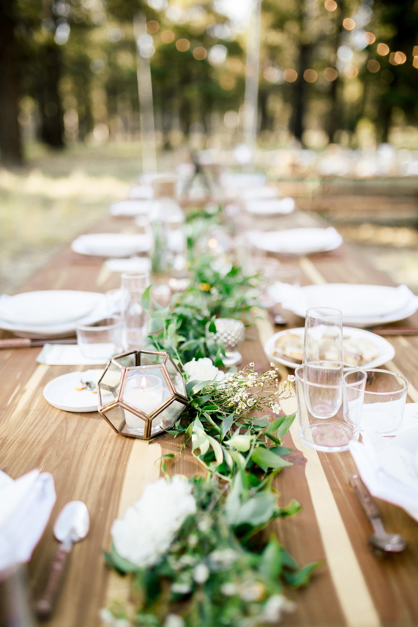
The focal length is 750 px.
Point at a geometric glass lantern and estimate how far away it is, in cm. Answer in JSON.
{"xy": [141, 393], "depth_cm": 86.3}
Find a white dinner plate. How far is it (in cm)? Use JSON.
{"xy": [347, 332], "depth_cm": 117.4}
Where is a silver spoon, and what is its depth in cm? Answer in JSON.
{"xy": [67, 537], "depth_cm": 72.6}
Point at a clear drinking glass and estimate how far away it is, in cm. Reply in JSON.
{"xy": [329, 404], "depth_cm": 87.0}
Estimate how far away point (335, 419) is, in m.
0.890
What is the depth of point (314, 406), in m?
0.867
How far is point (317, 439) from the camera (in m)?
0.870
